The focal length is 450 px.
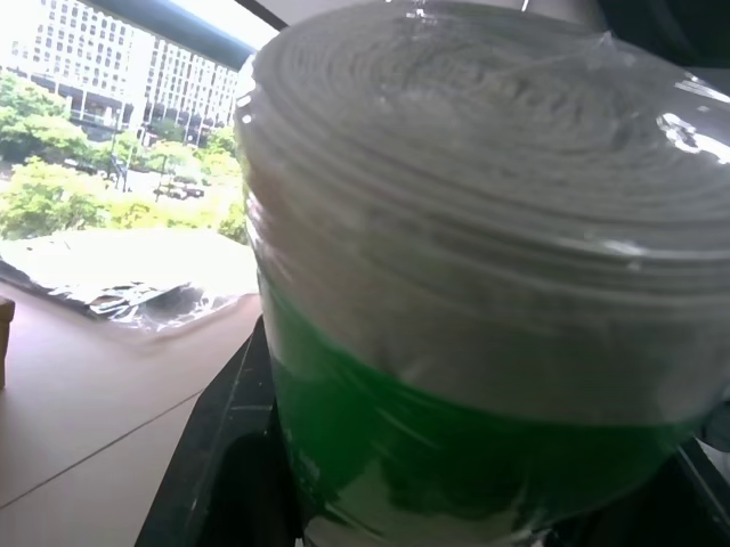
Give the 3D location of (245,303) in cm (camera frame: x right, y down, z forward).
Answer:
(-18.1, 4.4, 68.3)

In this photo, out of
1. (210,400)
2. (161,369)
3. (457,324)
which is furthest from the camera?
(161,369)

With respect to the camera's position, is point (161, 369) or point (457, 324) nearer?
point (457, 324)

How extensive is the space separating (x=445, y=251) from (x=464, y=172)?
0.011 meters

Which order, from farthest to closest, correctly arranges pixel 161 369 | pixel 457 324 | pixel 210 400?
pixel 161 369 → pixel 210 400 → pixel 457 324

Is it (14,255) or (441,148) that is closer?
(441,148)

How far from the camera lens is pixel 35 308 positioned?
0.486m

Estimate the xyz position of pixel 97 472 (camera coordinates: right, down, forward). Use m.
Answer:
(-0.188, 0.140, 0.313)

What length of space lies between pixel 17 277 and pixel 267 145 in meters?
0.605

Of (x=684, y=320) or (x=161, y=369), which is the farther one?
(x=161, y=369)

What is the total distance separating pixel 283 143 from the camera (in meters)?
0.052

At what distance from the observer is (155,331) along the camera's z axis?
0.515 m

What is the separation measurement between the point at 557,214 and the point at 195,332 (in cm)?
55.2

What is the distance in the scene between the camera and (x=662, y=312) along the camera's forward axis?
0.159 feet

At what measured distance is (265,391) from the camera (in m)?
0.063

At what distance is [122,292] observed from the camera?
557 millimetres

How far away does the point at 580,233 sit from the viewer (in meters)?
0.048

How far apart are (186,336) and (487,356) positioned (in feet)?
1.753

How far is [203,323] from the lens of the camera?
574 millimetres

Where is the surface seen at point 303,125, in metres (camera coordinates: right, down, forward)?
(-0.007, -0.018, 0.053)

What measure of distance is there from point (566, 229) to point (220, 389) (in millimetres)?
52

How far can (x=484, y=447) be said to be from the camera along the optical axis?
0.052 meters
